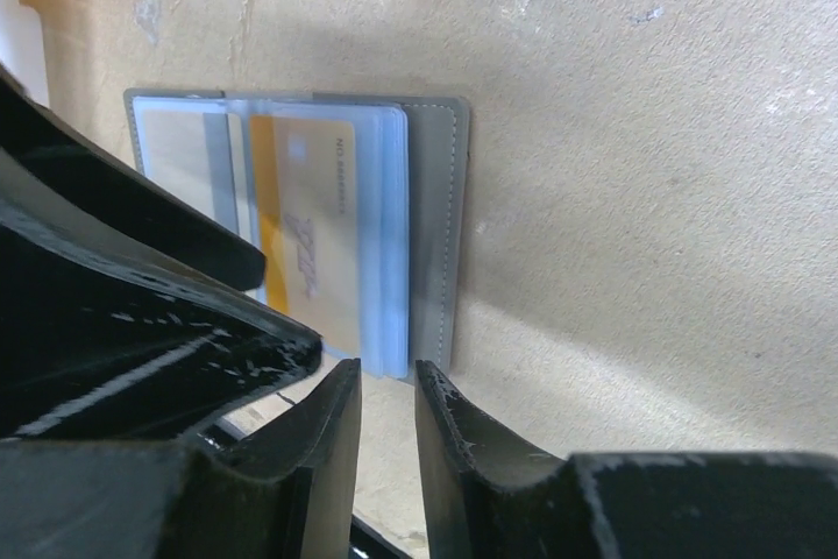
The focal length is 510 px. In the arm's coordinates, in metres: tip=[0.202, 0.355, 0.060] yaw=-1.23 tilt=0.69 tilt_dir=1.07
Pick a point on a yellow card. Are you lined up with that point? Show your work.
Yellow card: pixel (305, 185)
Spot straight below the gripper: (449, 322)
Error right in the image ≈ -0.052 m
Error up in the image ≈ 0.048 m
Image right, in the arm's axes = (cos(yaw), sin(yaw)) = (cos(-1.23), sin(-1.23)) = (0.334, -0.942)
Image up, in the arm's axes = (-sin(yaw), cos(yaw)) = (0.942, 0.334)
Move = error right * image right + error up * image up = -0.052 * (0.334, -0.942) + 0.048 * (0.942, 0.334) = (0.028, 0.065) m
Goal = tip + move = (0.202, 0.355) + (0.028, 0.065) = (0.230, 0.420) m
Distance to move = sqrt(0.028^2 + 0.065^2) = 0.071 m
Lined up (within 0.02 m)? 0.071 >= 0.02, so no
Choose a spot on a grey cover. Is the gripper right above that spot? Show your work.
Grey cover: pixel (435, 113)
Spot straight below the gripper: (449, 322)
Error right in the image ≈ -0.006 m
Error up in the image ≈ 0.073 m
Image right, in the arm's axes = (cos(yaw), sin(yaw)) = (cos(-1.23), sin(-1.23)) = (0.334, -0.942)
Image up, in the arm's axes = (-sin(yaw), cos(yaw)) = (0.942, 0.334)
Move = error right * image right + error up * image up = -0.006 * (0.334, -0.942) + 0.073 * (0.942, 0.334) = (0.067, 0.030) m
Goal = tip + move = (0.202, 0.355) + (0.067, 0.030) = (0.269, 0.385) m
Distance to move = sqrt(0.067^2 + 0.030^2) = 0.073 m
Lined up (within 0.02 m)? 0.073 >= 0.02, so no
